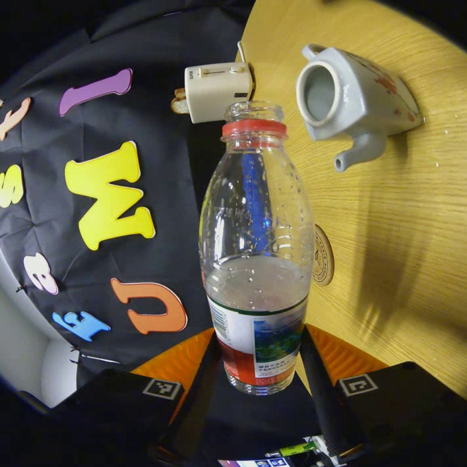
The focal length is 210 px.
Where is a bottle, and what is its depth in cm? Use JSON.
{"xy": [255, 225], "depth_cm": 8.8}
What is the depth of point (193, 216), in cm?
63.5
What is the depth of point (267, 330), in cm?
9.7
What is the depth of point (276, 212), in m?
0.089
